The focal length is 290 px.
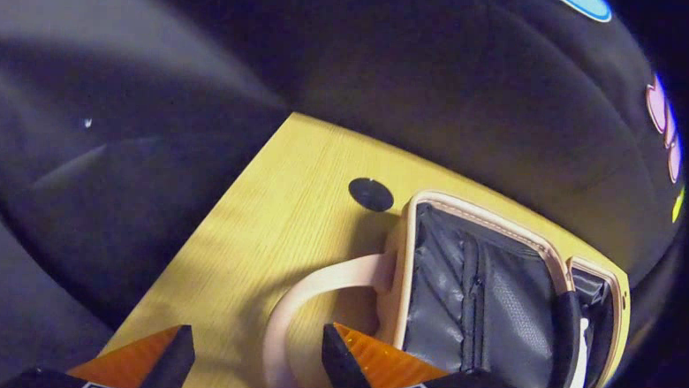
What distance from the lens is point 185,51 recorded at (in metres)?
0.269

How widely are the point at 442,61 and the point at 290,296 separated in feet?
0.975

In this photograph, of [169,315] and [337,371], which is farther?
[169,315]

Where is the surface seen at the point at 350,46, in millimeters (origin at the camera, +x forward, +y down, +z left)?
(283, -188, -18)

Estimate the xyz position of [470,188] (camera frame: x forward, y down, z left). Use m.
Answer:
(0.435, -0.011, -0.210)

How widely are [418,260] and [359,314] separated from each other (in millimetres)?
70

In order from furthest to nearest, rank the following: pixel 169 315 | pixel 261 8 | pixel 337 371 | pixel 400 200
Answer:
pixel 400 200 → pixel 261 8 → pixel 169 315 → pixel 337 371

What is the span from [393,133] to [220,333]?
1.175 feet

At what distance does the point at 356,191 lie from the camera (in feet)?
1.125

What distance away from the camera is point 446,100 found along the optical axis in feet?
1.040

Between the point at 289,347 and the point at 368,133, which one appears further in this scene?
the point at 368,133

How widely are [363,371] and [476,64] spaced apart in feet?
1.053

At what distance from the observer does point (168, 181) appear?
1.119ft

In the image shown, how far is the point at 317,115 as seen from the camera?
422 millimetres

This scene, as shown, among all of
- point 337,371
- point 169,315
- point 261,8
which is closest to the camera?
point 337,371

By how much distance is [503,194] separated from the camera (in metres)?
0.450

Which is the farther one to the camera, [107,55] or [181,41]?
[181,41]

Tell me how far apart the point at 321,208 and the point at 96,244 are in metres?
0.317

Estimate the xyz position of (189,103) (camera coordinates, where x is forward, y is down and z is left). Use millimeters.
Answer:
(326, -145, 204)

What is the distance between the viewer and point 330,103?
38.7 cm

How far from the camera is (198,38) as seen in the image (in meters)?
0.267

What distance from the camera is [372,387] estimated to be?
0.081 metres

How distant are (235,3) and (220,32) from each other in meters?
0.055
